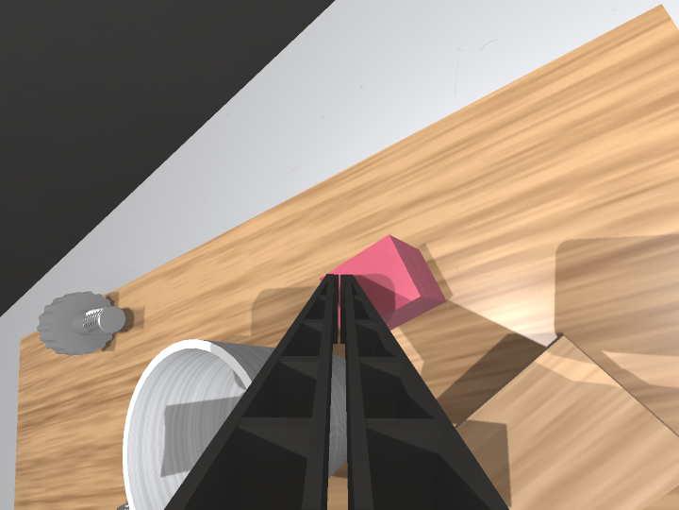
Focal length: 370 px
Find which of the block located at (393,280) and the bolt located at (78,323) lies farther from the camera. It's the bolt.
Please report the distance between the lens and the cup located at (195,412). I'd say 15.9 cm.
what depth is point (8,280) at 68.8 cm.
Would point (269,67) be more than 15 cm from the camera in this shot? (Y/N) Y
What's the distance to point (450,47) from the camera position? 19.1 cm, roughly.
